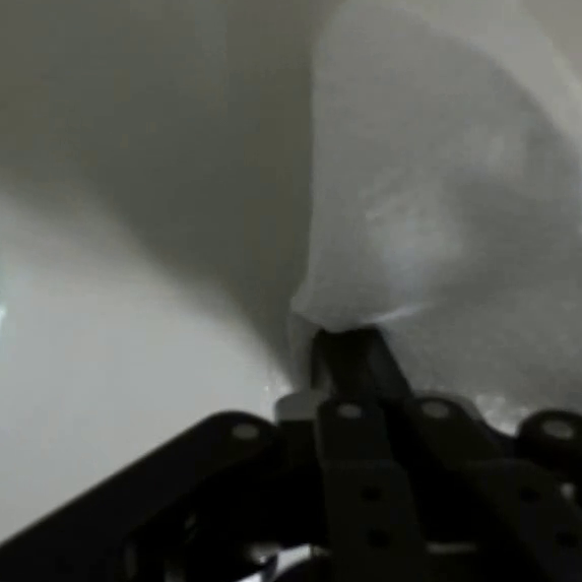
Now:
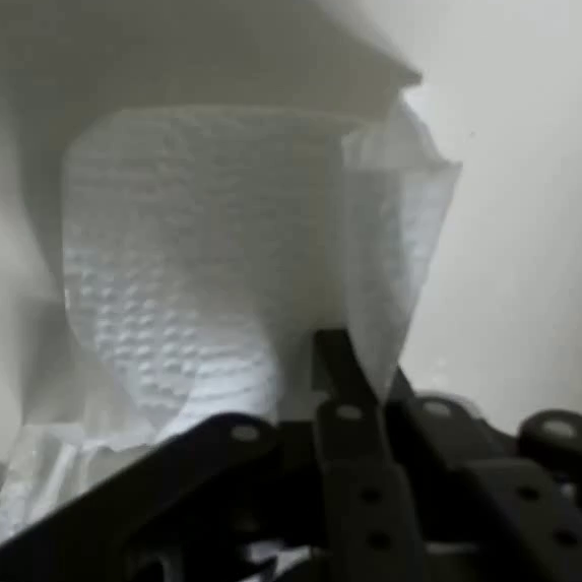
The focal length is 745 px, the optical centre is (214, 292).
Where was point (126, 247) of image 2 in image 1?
[390, 123]
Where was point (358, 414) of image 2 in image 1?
on the gripper
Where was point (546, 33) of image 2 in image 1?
out of view
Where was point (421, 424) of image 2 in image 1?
on the gripper
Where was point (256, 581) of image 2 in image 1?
moved
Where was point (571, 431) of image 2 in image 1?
on the gripper
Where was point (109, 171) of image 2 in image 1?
[370, 38]
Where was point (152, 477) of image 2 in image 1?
on the gripper
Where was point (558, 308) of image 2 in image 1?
out of view
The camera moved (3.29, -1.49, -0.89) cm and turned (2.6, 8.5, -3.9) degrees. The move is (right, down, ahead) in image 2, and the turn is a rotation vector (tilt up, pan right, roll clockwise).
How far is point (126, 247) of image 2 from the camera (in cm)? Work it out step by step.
Match in image 1: (390, 123)
Lens distortion: small
Corrected for the turn = (390, 123) rotated by (-2.6, -8.5, 3.9) degrees = (285, 170)
Disparity in x = 285 - 126 = 159 px
Pixels from centre = 285 - 214 = 71 px
Depth = (focal length · move right - pixels from centre · move ahead) / disparity = (745 · 3.29 - 71 · (-0.89)) / 159 = (2451.05 - (-63.19)) / 159 = 2514.24 / 159 = 15.8 cm
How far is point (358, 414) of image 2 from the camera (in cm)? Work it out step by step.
Match in image 1: it moves with the camera, so can't triangulate
Depth ≈ 12.6 cm
